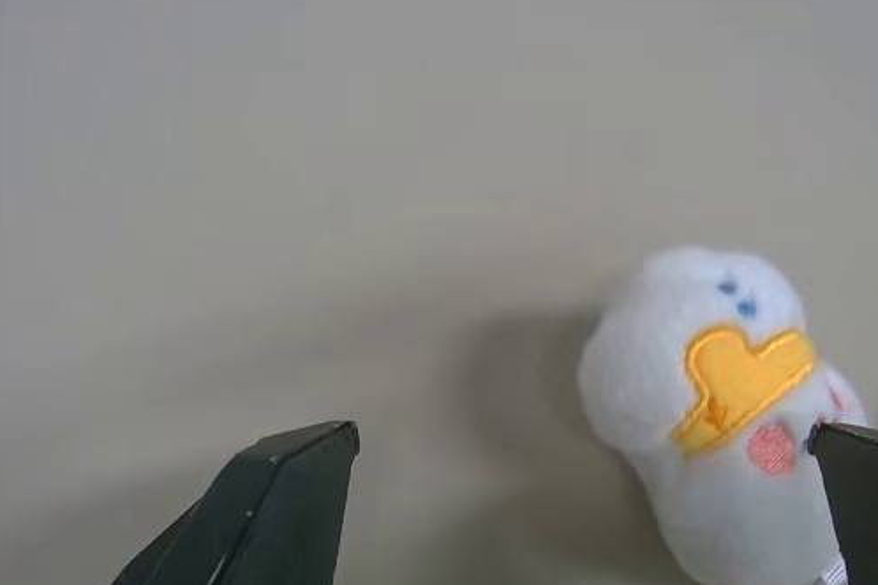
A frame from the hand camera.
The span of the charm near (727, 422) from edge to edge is 4.5cm.
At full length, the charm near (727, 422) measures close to 6.7cm.
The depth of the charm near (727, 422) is 12.8cm.
